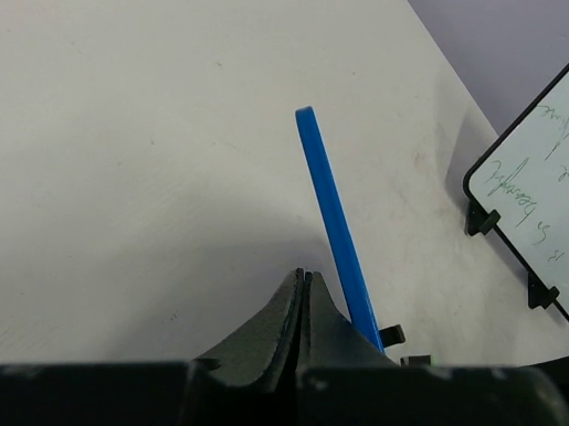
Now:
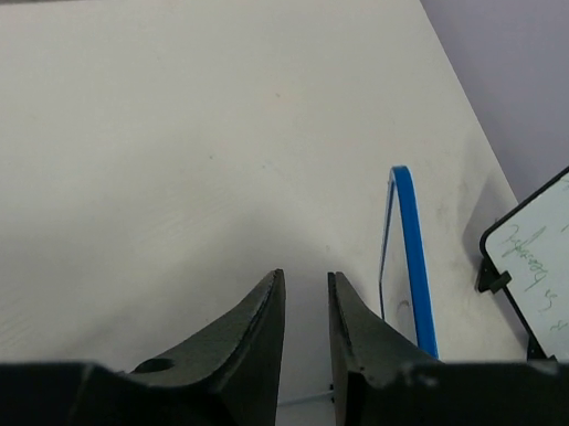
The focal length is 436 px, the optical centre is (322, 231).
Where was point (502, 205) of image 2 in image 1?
[483, 142]
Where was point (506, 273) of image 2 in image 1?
[494, 211]
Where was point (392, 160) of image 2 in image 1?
[358, 115]
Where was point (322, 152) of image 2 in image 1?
[278, 118]
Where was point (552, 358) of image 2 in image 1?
[553, 289]
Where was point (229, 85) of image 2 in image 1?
[160, 61]
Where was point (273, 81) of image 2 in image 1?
[211, 49]
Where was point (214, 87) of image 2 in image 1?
[144, 66]
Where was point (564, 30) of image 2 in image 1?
out of view
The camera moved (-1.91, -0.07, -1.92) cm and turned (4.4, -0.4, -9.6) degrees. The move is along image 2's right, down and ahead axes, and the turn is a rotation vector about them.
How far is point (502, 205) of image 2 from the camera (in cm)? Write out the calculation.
Same point in image 1: (483, 142)
Lens distortion: small
With the camera's turn undone = (483, 142) rotated by (-4.4, 0.4, 9.6) degrees = (495, 204)
Shift in x = 495 - 502 = -7 px, too small to triangulate
Depth: about 67.4 cm
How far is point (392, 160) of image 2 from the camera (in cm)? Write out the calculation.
Same point in image 1: (358, 115)
Lens distortion: small
With the camera's turn undone = (358, 115) rotated by (-4.4, 0.4, 9.6) degrees = (376, 158)
Shift in x = 376 - 392 = -16 px
Pixels from centre = 376 - 322 = 54 px
Depth = (focal length * move right - pixels from centre * move ahead) / shift = (436 * (-1.91) - 54 * (-1.92)) / (-16) = (-832.76 - (-103.68)) / (-16) = -729.08 / (-16) = 45.6 cm
